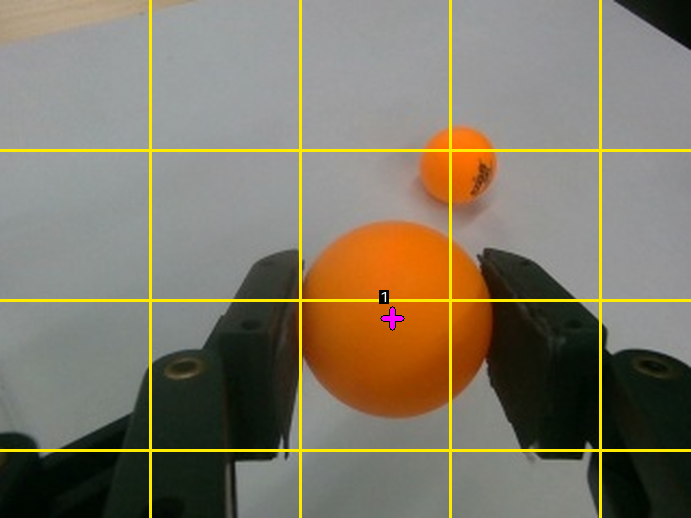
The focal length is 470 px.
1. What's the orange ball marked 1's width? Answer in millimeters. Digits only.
34
